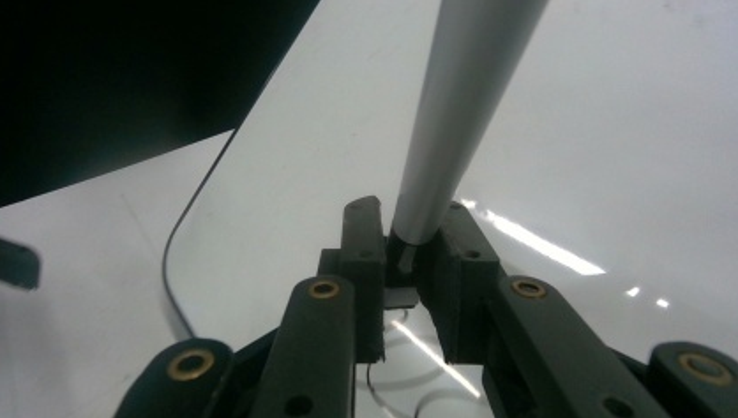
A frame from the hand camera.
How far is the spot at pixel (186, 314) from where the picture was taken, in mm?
204 mm
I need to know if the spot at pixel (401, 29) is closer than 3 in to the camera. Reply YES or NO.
NO
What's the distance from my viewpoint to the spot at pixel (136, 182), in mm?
367 mm
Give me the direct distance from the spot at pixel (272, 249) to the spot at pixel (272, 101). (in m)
0.092 m
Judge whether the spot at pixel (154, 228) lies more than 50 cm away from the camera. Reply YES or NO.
NO
